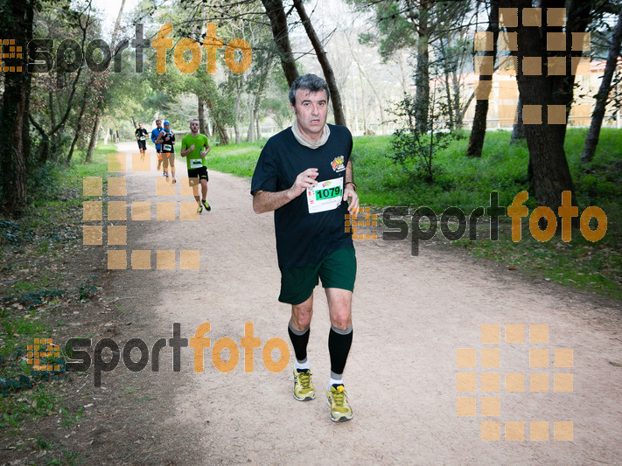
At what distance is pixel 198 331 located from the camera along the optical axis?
209 inches

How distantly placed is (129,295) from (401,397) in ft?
13.9

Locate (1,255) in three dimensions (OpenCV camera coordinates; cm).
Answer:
(-546, 40, 859)

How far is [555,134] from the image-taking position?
9.16m

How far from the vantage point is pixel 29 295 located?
657 centimetres

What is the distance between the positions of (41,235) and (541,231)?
9.92m

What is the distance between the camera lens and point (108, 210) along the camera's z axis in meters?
13.7

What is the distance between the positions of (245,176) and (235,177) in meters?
0.46

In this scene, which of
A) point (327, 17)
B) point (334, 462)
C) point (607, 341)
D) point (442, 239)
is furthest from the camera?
point (327, 17)

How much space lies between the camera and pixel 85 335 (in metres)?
5.39

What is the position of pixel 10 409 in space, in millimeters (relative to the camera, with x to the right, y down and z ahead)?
(-2425, 1423, 3929)

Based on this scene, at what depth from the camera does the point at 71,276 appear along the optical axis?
764cm

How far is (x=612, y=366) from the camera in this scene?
4349 millimetres

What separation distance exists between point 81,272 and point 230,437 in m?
5.48

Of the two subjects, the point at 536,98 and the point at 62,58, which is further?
the point at 62,58

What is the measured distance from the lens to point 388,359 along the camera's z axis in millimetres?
4548

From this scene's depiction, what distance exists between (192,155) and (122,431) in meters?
8.72

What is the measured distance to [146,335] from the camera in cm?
527

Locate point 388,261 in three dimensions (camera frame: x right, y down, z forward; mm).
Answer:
(1226, 455, 7830)

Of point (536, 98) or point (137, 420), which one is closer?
point (137, 420)

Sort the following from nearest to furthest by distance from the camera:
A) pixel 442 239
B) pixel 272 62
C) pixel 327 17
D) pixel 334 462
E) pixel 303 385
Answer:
pixel 334 462 < pixel 303 385 < pixel 442 239 < pixel 272 62 < pixel 327 17

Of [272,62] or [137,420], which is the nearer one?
[137,420]

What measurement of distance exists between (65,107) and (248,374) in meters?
25.3
